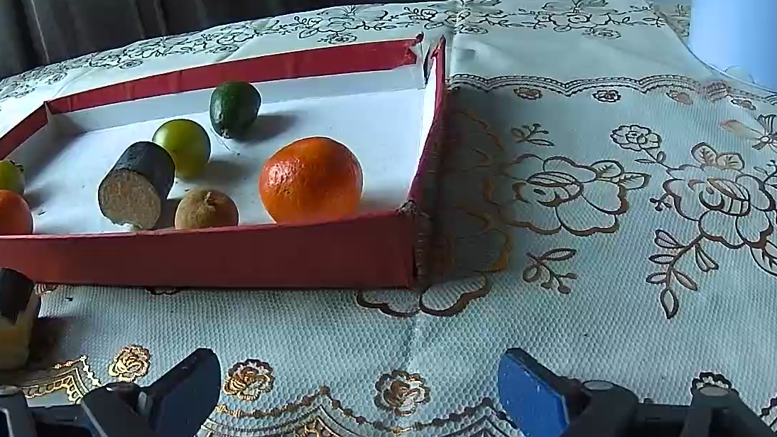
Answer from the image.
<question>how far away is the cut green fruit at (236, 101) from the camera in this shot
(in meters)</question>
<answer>0.310 meters.</answer>
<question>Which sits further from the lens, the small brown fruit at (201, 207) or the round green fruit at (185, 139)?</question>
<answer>The round green fruit.</answer>
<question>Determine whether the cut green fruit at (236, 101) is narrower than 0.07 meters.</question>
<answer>Yes.</answer>
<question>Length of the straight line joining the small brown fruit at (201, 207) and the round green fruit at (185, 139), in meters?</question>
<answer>0.072 meters.</answer>
